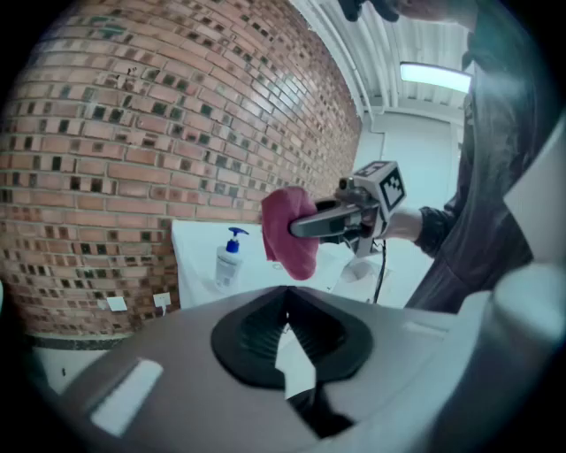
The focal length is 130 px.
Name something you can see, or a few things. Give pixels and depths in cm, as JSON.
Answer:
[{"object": "dispenser", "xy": [228, 259], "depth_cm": 28.1}, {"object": "cloth", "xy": [281, 212], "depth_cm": 18.2}]

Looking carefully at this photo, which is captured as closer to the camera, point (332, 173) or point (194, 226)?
point (194, 226)

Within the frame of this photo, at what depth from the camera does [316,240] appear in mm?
202

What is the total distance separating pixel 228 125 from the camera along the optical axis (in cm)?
49.0

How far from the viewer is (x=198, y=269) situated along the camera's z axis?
0.341 metres

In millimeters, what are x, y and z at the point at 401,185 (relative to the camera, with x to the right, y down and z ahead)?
(174, -59, 159)

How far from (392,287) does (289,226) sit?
2.020 meters

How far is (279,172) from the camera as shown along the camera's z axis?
0.813m

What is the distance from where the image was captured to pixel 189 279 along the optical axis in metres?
0.278

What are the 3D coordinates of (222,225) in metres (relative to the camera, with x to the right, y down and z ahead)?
(-0.312, 0.003, 0.633)

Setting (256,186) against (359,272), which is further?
(359,272)

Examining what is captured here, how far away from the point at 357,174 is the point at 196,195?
1.940 feet

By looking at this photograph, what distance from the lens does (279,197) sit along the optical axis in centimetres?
18.4

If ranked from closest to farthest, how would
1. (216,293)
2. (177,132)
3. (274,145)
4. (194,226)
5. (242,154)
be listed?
(216,293) → (177,132) → (194,226) → (242,154) → (274,145)

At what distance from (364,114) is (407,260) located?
232.1cm

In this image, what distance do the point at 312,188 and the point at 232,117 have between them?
843 millimetres

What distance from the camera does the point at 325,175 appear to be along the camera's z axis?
125.4 cm

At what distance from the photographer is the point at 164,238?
1.487ft
